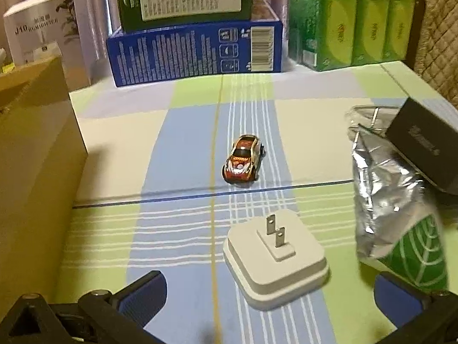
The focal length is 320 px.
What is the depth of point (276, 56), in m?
0.474
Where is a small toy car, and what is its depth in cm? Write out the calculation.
Location: (240, 168)
Endpoints: (229, 155), (259, 164)
Span in the image = sqrt((259 - 229)**2 + (164 - 155)**2) = 31 px
Real span ~ 3.0 cm
Depth = focal length * real span / span in the image = 320 * 3.0 / 31 = 31.0 cm
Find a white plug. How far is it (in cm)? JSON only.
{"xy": [275, 260], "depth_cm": 20.6}
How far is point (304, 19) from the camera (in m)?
0.471
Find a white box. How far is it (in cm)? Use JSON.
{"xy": [51, 24], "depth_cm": 36.5}
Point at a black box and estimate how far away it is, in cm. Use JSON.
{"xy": [457, 168], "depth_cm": 20.9}
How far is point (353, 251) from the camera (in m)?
0.247
